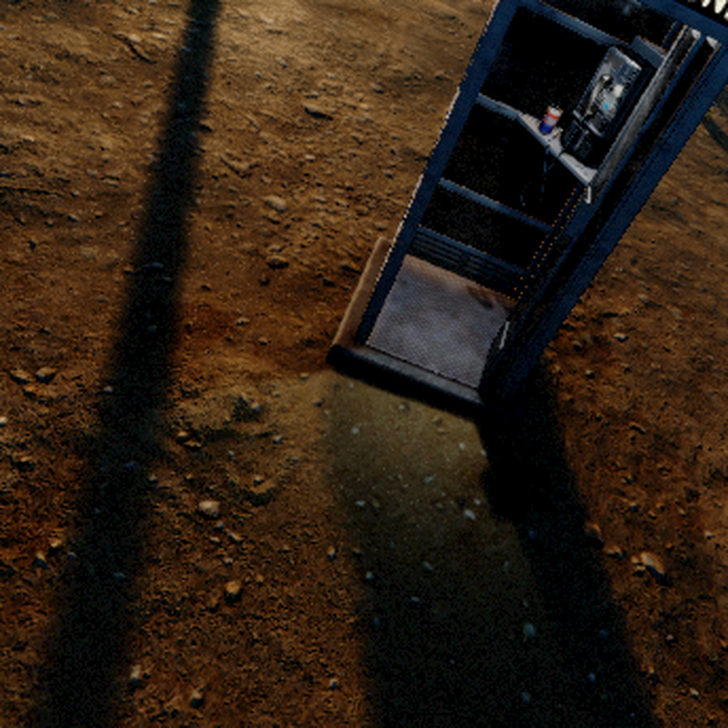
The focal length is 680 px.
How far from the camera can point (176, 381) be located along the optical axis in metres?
3.59

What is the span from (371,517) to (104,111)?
3.42 m

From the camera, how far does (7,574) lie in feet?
9.43

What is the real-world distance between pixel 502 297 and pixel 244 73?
10.1ft

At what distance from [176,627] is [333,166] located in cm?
354

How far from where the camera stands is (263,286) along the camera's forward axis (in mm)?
4240

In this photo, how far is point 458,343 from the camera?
13.6ft

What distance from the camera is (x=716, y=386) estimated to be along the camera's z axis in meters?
4.95

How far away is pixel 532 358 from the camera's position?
12.1 feet

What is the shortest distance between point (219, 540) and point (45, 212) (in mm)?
2223

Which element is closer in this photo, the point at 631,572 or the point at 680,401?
the point at 631,572

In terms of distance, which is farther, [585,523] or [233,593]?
[585,523]

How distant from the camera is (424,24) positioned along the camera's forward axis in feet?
26.1

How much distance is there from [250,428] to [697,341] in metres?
3.74

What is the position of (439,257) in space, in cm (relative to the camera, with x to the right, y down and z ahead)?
(53, -75, 454)

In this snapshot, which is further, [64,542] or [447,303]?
[447,303]

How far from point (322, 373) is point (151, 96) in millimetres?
2750

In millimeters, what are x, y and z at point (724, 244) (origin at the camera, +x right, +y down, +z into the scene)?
(3863, -1275, 6633)

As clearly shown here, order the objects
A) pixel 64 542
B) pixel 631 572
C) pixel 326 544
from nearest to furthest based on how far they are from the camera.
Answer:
pixel 64 542
pixel 326 544
pixel 631 572

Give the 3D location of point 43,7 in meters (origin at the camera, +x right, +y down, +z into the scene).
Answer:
(-2.49, -2.85, 5.49)

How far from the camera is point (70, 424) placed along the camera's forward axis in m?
3.32

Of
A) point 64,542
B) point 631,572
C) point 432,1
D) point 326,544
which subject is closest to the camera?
point 64,542

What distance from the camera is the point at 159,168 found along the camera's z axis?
4.66 metres
